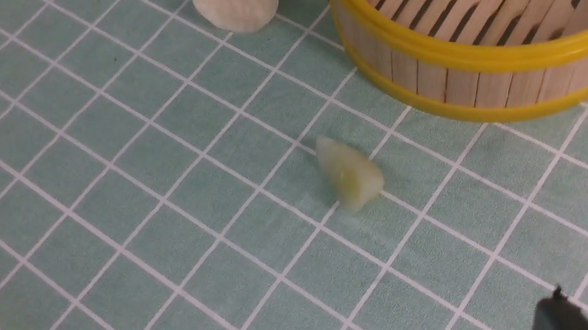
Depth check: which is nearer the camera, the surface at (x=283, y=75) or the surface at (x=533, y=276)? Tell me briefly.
It looks like the surface at (x=533, y=276) is nearer.

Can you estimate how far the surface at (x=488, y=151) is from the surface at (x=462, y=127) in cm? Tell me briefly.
2.3 cm

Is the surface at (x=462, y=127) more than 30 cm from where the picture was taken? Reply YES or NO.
YES

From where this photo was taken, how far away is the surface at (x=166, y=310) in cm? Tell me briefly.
I'd estimate 39.1 cm.

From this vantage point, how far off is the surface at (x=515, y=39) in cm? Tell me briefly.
Somewhere near 40.7 cm.

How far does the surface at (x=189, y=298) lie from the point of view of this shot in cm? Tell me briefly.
39.2 cm from the camera.

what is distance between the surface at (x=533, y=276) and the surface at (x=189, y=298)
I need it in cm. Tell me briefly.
Somewhere around 19.9 cm.

